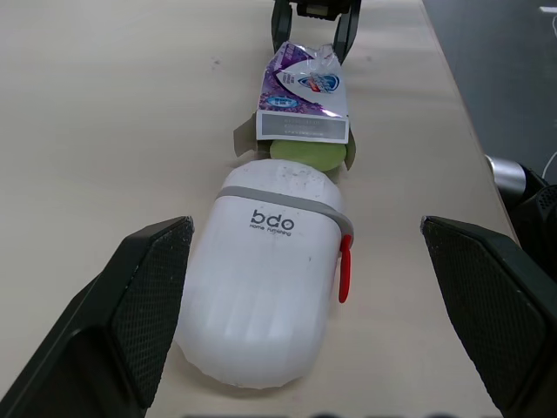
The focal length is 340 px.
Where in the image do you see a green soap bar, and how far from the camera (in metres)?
[305,155], 0.210 metres

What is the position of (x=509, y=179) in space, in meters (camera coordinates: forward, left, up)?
(0.412, -0.280, 0.033)

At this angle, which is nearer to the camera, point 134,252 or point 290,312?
point 134,252

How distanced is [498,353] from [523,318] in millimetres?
12

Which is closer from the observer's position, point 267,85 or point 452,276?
point 452,276

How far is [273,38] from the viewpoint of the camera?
10.99 inches

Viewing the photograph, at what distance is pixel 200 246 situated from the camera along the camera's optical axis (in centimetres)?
14.6

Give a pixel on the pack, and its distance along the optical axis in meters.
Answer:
(303, 96), 0.225 meters

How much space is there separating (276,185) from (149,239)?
0.10 meters

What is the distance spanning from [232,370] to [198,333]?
0.059 ft

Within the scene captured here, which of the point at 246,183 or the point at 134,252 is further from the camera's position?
the point at 246,183

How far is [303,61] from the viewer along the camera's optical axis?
24.7 cm

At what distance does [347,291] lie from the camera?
6.10 inches

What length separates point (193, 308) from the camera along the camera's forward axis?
126mm

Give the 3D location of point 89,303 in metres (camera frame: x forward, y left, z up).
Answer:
(0.060, 0.034, -0.017)

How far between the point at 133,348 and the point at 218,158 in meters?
0.16

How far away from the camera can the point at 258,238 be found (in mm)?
146

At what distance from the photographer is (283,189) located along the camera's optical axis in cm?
16.7

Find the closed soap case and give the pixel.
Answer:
(269,287)

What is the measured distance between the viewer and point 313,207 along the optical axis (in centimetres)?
16.2
